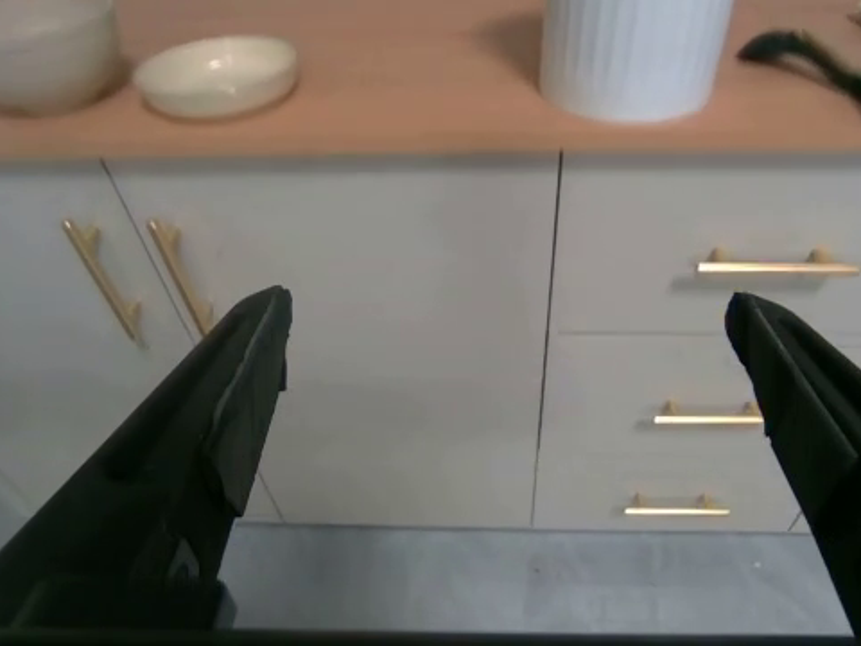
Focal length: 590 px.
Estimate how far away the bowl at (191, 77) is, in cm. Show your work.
Physical size ≈ 12.6 cm
Opposite edges: (135, 77), (296, 77)
Apparent size = 296 − 135 = 161 px
Distance = focal length × physical size ÷ apparent size = 590 × 12.6 ÷ 161 = 46.2 cm
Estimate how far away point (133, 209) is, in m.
0.504
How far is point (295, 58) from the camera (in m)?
0.482
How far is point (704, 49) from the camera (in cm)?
41.7
